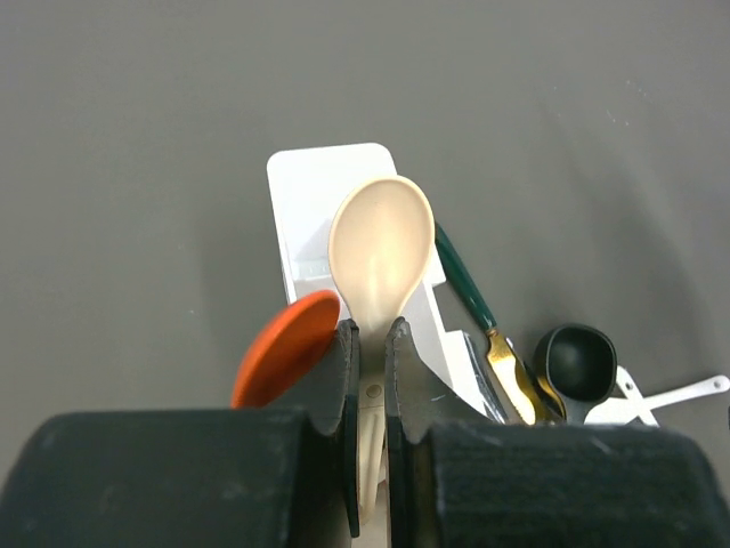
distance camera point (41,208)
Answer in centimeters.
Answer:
Point (41,208) sits about 26.1 cm away.
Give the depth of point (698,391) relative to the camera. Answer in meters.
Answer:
I'd estimate 0.288 m.
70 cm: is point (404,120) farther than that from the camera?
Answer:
No
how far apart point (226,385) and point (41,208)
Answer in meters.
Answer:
About 0.154 m, straight-line.
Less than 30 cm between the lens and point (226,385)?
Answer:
Yes
